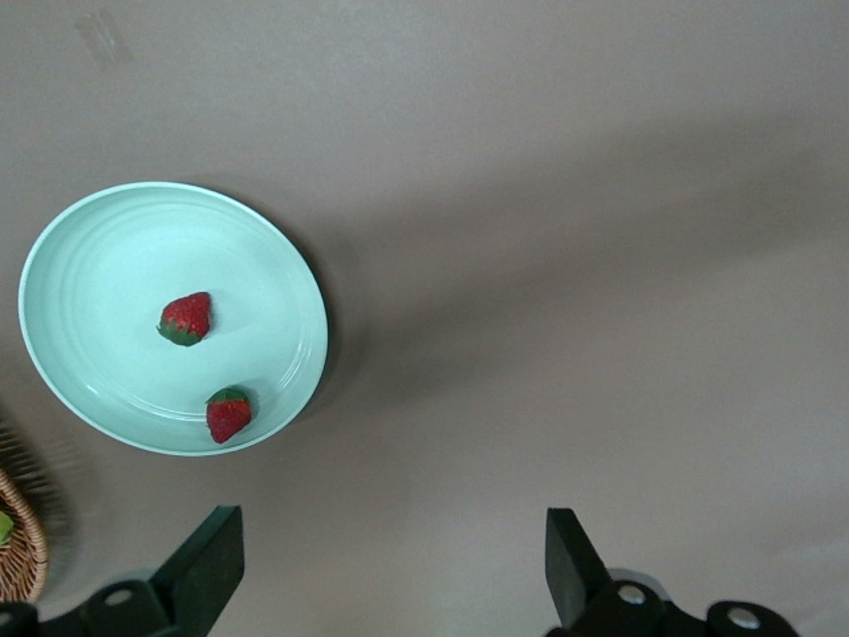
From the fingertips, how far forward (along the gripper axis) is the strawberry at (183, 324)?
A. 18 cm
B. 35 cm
A.

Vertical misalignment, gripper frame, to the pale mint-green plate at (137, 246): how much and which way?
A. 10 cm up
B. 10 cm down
A.

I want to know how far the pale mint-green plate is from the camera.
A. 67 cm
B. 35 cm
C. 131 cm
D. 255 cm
B.

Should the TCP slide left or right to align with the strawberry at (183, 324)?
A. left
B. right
A.

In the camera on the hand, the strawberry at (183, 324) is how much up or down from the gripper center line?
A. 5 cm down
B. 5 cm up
B.

